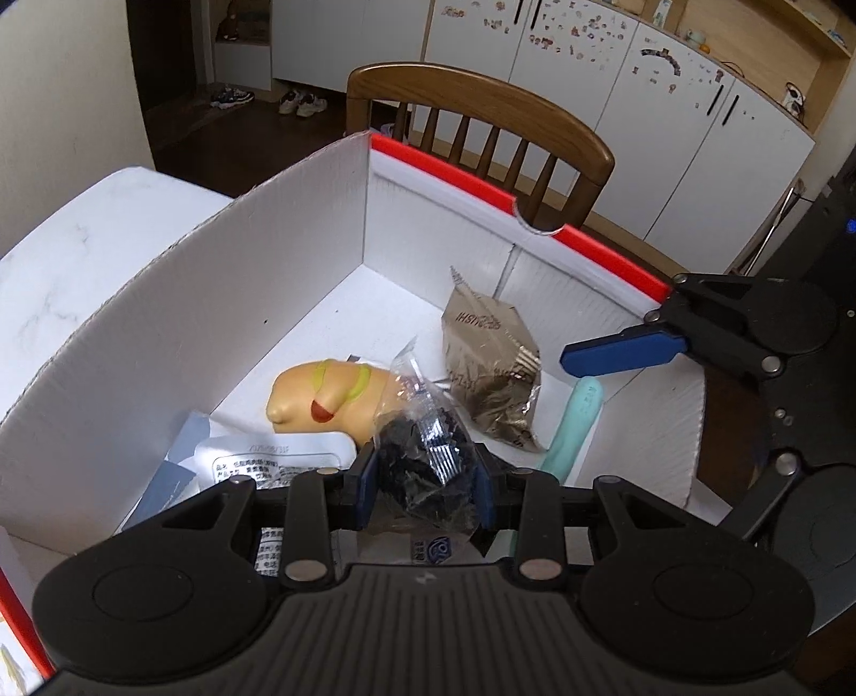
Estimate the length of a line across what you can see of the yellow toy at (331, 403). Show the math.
Physical span ≈ 3.4 cm
Endpoints: (327, 431), (338, 360)
Span in pixels = √((338 - 327)² + (431 - 360)²) = 72 px
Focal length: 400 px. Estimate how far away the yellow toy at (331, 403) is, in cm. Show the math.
Depth = focal length × physical span / span in pixels = 400 × 3.4 / 72 = 18.9 cm
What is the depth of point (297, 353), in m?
0.24
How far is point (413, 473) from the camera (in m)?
0.13
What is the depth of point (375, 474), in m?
0.13
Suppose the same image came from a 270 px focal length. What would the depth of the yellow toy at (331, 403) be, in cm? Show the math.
Depth = focal length × physical span / span in pixels = 270 × 3.4 / 72 = 12.8 cm
